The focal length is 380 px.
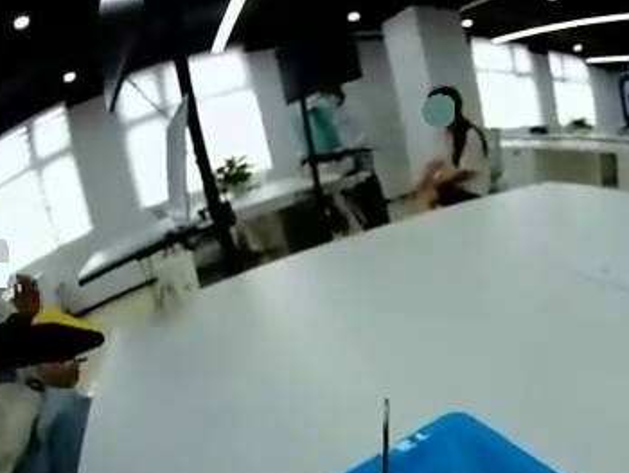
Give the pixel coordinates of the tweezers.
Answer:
(385, 455)

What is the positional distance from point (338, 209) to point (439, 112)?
2.806 ft

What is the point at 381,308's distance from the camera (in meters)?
0.41

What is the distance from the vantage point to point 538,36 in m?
4.44

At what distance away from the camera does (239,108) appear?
411.2 cm

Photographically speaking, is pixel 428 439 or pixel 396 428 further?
pixel 396 428

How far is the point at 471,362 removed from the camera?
27.3 cm

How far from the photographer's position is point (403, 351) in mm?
316

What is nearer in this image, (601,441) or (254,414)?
(601,441)

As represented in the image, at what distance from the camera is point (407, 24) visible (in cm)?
359.6

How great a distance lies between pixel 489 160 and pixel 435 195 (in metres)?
0.43

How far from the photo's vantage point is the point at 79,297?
12.238 feet

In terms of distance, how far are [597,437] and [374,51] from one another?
4.90 m

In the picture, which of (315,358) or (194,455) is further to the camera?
(315,358)

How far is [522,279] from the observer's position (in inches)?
15.61

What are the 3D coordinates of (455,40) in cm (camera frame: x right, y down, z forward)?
(141.8, -225.9, 363.0)

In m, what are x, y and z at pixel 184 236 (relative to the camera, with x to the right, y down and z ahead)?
(-0.240, -0.008, 0.674)

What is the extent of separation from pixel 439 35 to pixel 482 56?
1377 mm
